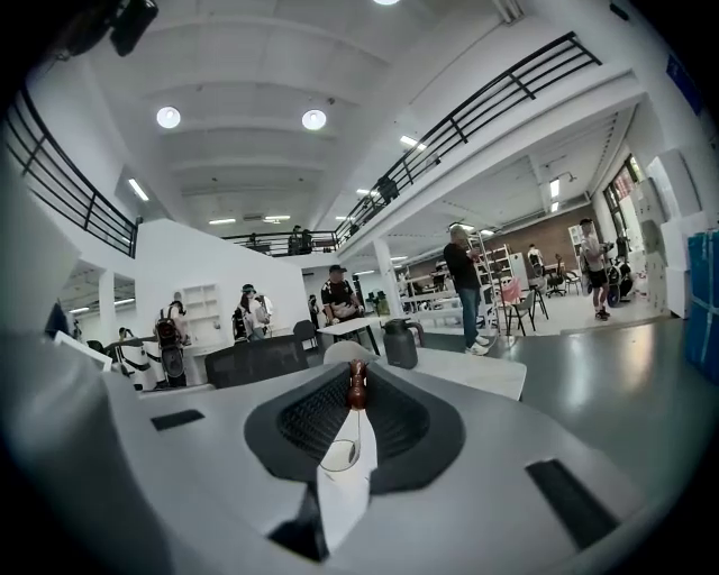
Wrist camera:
### Work out how far pixel (296,295) is from the camera's viewpoint.
A) 2.2 metres B) 3.5 metres
B

### Work out how far pixel (498,231) is from the camera's viewpoint.
A) 10.7 metres B) 3.1 metres C) 4.7 metres D) 7.1 metres
C

### Work out how far pixel (251,143) is from the camera's viewpoint.
A) 7.2 metres B) 3.5 metres C) 14.9 metres
B

### Work out how far pixel (237,182) is from the camera's viewpoint.
A) 3.3 metres B) 4.6 metres
B

### Work out how far pixel (349,174) is from the camera's viewpoint.
A) 6.8 metres B) 4.6 metres
B

